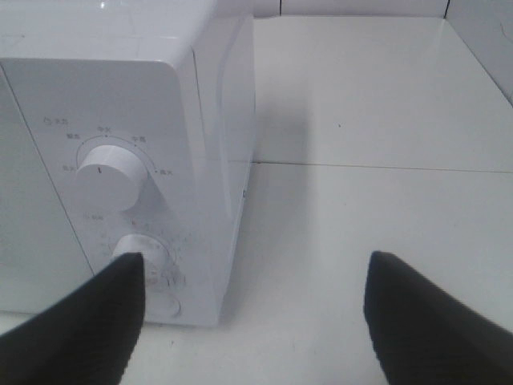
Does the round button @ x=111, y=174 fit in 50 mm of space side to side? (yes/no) yes
